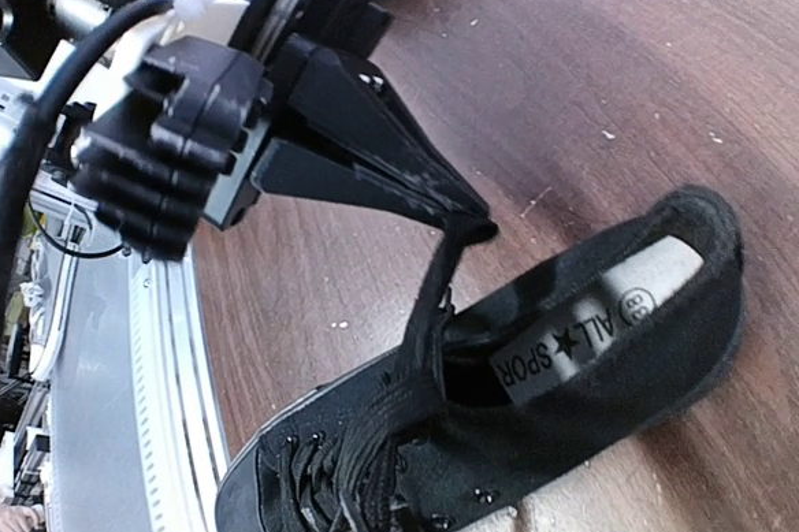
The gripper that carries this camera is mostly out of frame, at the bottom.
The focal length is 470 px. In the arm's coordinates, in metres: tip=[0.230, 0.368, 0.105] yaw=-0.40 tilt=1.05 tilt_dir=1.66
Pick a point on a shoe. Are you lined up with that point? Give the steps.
Shoe: pixel (505, 360)
Going straight down, the gripper lands at: (478, 499)
Error right in the image ≈ 0.005 m
Error up in the image ≈ 0.048 m
Image right, in the arm's axes = (cos(yaw), sin(yaw)) = (cos(-0.40), sin(-0.40)) = (0.921, -0.389)
Image up, in the arm's axes = (-sin(yaw), cos(yaw)) = (0.389, 0.921)
Move = error right × image right + error up × image up = 0.005 × (0.921, -0.389) + 0.048 × (0.389, 0.921) = (0.023, 0.042) m
Goal = tip + move = (0.230, 0.368) + (0.023, 0.042) = (0.253, 0.410) m
Distance to move = √(0.023² + 0.042²) = 0.048 m
Lined up (within 0.02 m)? 0.048 ≥ 0.02, so no
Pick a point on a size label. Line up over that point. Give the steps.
Size label: pixel (575, 333)
Going straight down, the gripper lands at: (478, 499)
Error right in the image ≈ 0.032 m
Error up in the image ≈ 0.051 m
Image right, in the arm's axes = (cos(yaw), sin(yaw)) = (cos(-0.40), sin(-0.40)) = (0.921, -0.389)
Image up, in the arm's axes = (-sin(yaw), cos(yaw)) = (0.389, 0.921)
Move = error right × image right + error up × image up = 0.032 × (0.921, -0.389) + 0.051 × (0.389, 0.921) = (0.049, 0.035) m
Goal = tip + move = (0.230, 0.368) + (0.049, 0.035) = (0.279, 0.403) m
Distance to move = √(0.049² + 0.035²) = 0.060 m
Lined up already (within 0.02 m)? 0.060 ≥ 0.02, so no
